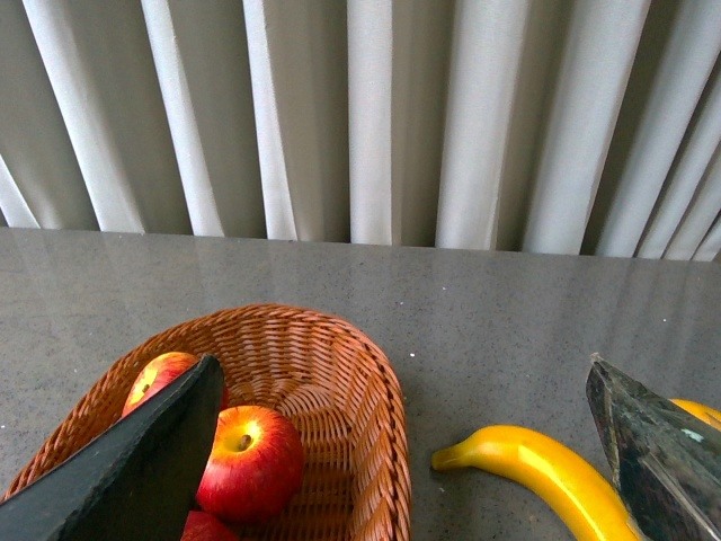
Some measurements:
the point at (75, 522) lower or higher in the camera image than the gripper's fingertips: lower
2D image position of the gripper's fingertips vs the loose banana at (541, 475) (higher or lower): higher
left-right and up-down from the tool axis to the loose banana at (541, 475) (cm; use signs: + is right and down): (+12.0, +21.0)
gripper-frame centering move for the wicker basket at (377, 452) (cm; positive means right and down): (+0.4, +18.6)
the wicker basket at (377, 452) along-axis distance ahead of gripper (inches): 5.0
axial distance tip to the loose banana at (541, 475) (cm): 12.6
